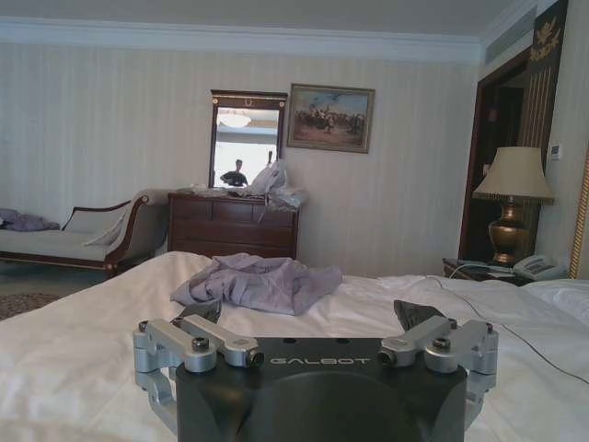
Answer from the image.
[request] How far apart, point to point, are the point at (204, 54) and the point at (282, 111) (centimeters)? Return JSON.
[reply] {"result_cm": 96}
[request] Give the depth of the point at (438, 71) relative to the camera. (Unit: centimeters) Return JSON.
[reply] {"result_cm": 338}
[request] the depth at the point at (204, 54) (centimeters)? Return JSON.
[reply] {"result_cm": 353}
